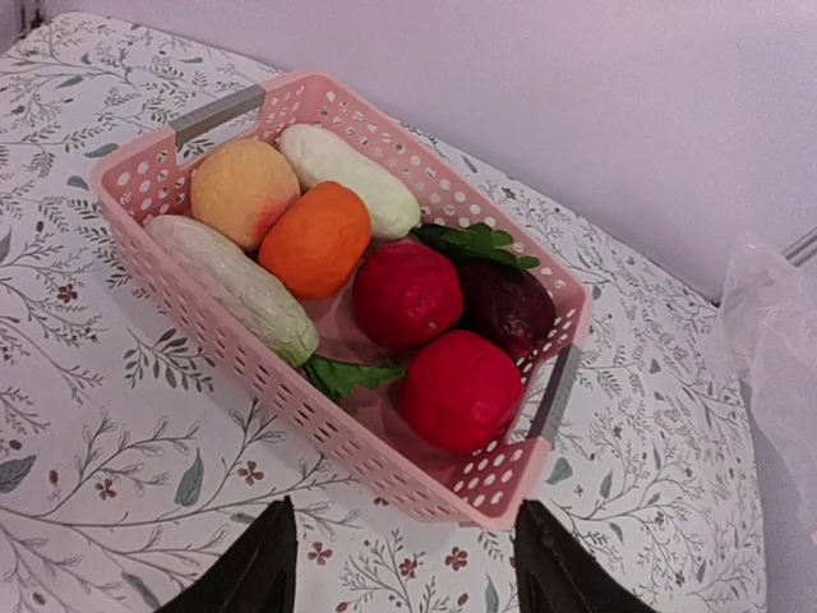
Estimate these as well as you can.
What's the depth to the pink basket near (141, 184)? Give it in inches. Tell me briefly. 8.8 inches from the camera.
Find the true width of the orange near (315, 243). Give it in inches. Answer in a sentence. I'd put it at 2.8 inches.
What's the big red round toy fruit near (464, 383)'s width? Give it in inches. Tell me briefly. About 2.7 inches, judging by the image.
